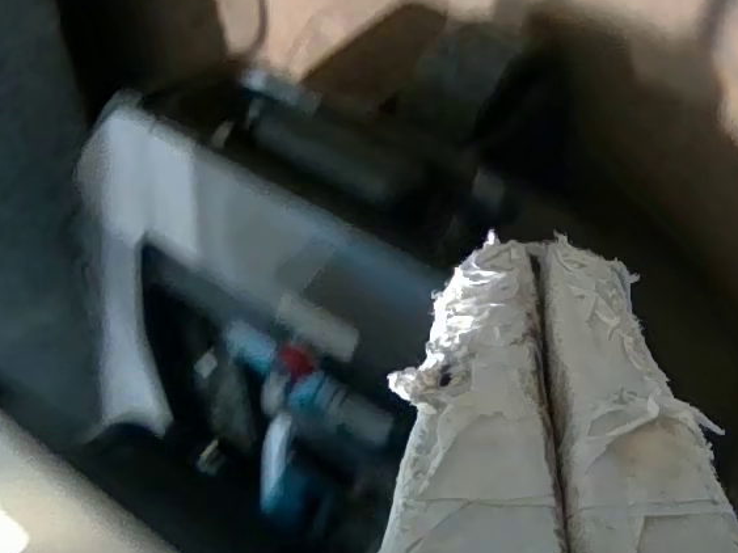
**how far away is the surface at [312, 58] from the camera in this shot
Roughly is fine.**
75 cm

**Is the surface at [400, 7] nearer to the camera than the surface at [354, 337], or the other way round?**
the surface at [354, 337]

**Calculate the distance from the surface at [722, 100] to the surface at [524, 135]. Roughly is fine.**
12 cm

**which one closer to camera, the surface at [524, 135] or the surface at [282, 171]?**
the surface at [282, 171]

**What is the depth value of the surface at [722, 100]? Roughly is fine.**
51 cm

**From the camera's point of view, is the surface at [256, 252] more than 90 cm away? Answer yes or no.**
no

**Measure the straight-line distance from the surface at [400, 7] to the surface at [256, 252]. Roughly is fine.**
27 cm

